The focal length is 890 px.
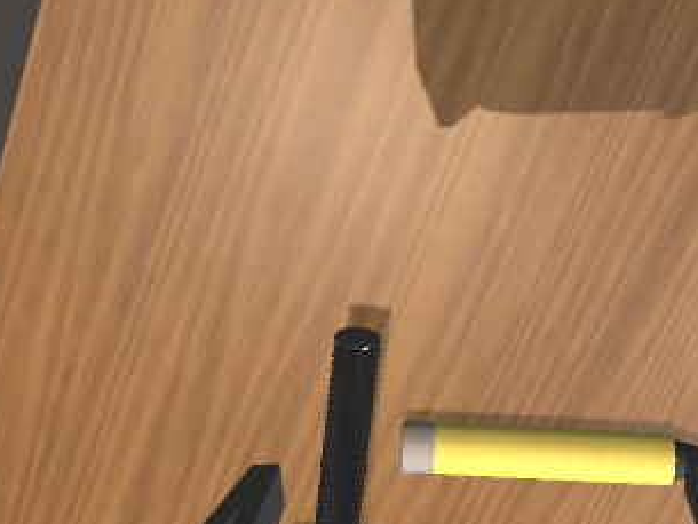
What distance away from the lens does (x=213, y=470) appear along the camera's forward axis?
25.8cm

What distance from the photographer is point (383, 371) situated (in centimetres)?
24.2

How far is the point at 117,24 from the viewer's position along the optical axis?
220mm

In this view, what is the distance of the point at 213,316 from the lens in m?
0.243

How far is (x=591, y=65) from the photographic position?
20.8 centimetres

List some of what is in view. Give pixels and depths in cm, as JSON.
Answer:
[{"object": "marker", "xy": [543, 454], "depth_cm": 23.0}]

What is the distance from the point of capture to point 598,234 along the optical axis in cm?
22.1

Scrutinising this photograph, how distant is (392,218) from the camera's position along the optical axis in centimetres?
22.7

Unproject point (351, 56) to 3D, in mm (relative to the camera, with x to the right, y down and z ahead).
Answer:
(1, -49, 215)

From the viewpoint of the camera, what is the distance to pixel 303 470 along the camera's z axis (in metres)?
0.255
